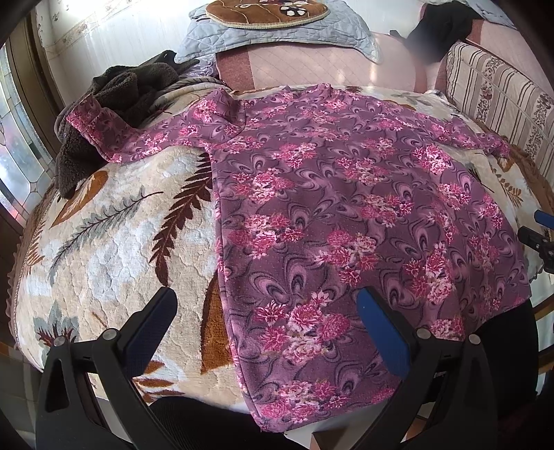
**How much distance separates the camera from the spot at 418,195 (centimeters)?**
The estimated depth of the spot at 418,195 from the camera is 19.2 centimeters.

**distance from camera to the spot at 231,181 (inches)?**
The range from the camera to the spot at 231,181 is 9.2 inches.

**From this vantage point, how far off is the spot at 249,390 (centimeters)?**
The spot at 249,390 appears at a camera distance of 12.4 centimeters.

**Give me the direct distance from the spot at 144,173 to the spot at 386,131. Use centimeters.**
The actual distance between the spot at 144,173 and the spot at 386,131 is close to 37.8 centimeters.

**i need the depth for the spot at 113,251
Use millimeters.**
From the viewpoint of this photo, the spot at 113,251 is 190 millimeters away.

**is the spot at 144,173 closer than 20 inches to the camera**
yes

